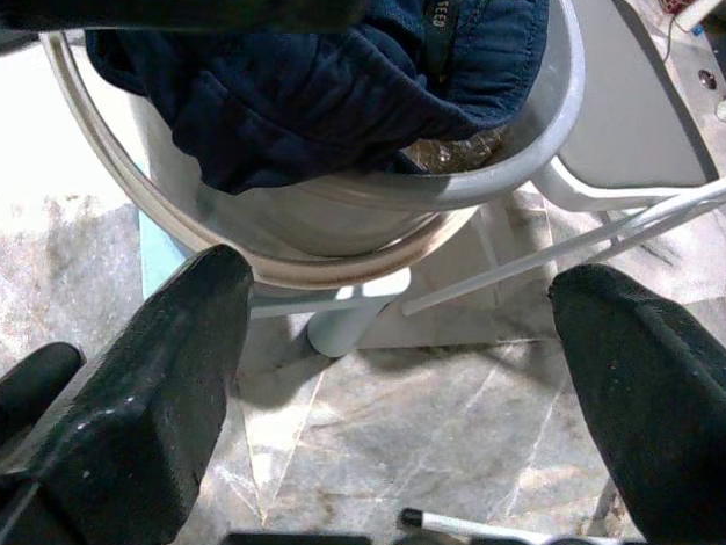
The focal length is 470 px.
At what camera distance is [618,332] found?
0.078 m

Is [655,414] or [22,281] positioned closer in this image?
[655,414]

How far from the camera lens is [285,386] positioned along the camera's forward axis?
70.6 centimetres

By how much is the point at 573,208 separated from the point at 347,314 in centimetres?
31.3

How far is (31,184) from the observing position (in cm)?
67.2

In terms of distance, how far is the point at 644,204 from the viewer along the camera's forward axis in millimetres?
562

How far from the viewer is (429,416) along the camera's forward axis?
2.529 ft

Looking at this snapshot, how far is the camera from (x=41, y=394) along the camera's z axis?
0.567 metres

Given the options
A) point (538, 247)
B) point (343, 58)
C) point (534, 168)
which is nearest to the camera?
point (343, 58)

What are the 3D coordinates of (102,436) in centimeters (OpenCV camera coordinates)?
(-3.1, 2.0, 5.5)

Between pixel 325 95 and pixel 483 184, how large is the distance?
10.8cm

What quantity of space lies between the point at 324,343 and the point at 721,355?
0.666m

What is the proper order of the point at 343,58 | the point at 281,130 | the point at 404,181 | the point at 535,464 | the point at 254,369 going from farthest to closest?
1. the point at 535,464
2. the point at 254,369
3. the point at 404,181
4. the point at 281,130
5. the point at 343,58

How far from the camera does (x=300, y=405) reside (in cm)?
70.6

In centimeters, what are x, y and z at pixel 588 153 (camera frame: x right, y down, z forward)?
(25.4, -13.4, 51.5)

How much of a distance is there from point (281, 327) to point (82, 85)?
0.522 m

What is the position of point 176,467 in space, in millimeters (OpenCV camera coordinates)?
(-26, 28, 65)

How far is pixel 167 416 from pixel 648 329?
0.072 m

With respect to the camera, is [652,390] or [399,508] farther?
[399,508]

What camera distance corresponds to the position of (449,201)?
225 millimetres

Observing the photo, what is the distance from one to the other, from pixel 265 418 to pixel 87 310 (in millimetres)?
291

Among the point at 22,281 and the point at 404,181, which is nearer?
the point at 404,181

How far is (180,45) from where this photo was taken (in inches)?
5.83
